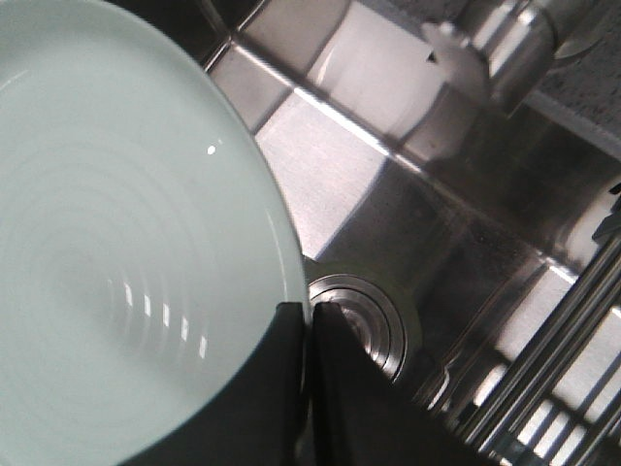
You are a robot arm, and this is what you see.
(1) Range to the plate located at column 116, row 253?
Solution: 16.0 cm
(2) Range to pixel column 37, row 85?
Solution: 16.0 cm
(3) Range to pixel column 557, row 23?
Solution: 17.6 cm
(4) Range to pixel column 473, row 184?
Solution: 45.8 cm
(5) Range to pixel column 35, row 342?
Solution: 17.0 cm
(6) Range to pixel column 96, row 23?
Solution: 14.1 cm
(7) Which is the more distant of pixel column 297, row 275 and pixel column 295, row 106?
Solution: Pixel column 295, row 106
